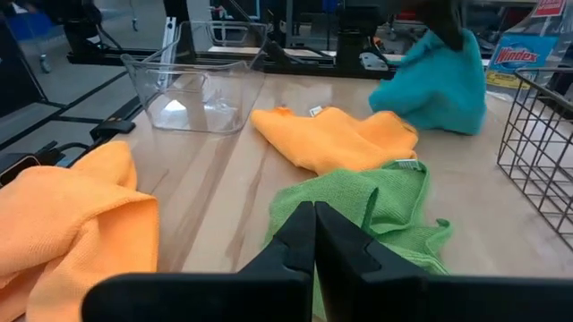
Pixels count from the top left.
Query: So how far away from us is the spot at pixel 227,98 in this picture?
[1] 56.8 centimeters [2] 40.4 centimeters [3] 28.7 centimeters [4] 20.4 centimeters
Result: [2]
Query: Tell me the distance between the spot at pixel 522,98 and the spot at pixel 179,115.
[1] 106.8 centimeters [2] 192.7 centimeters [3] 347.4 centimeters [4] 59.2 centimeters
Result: [4]
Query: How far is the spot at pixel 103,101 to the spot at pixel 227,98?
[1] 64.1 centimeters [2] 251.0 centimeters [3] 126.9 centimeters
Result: [2]
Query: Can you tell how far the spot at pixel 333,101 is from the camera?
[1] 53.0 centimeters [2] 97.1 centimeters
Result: [1]
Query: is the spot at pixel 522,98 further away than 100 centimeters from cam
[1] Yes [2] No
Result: [2]
